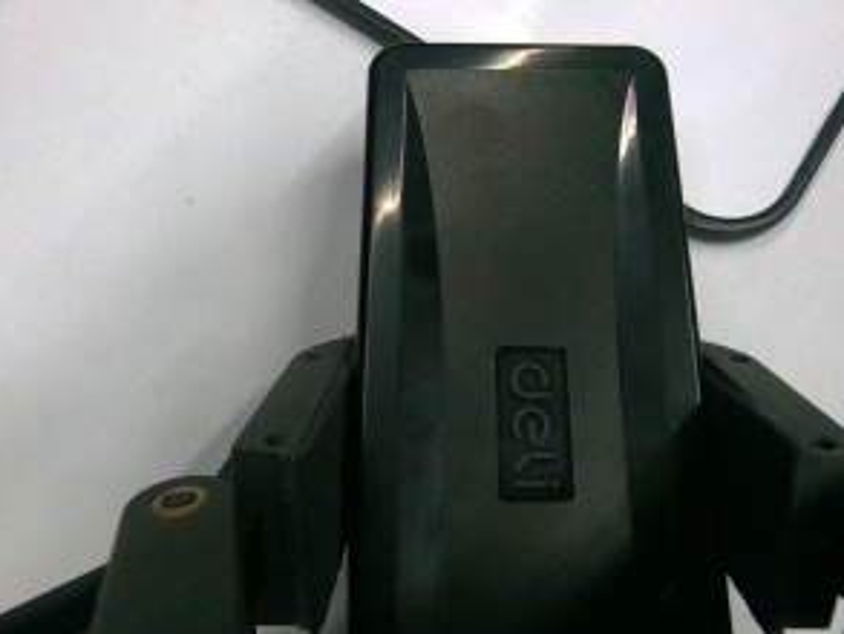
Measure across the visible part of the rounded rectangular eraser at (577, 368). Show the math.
Physical size ≈ 4.3 cm
Opposite edges: (361, 368), (695, 368)
Size in pixels = 695 - 361 = 334 px
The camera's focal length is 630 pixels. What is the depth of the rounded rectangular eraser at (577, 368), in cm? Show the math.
Distance = focal length * physical size / size in pixels = 630 * 4.3 / 334 = 8.1 cm
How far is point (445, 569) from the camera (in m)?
0.073
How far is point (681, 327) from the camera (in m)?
0.082
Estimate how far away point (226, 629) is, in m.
0.048
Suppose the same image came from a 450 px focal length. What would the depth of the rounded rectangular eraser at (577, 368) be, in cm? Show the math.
Distance = focal length * physical size / size in pixels = 450 * 4.3 / 334 = 5.8 cm
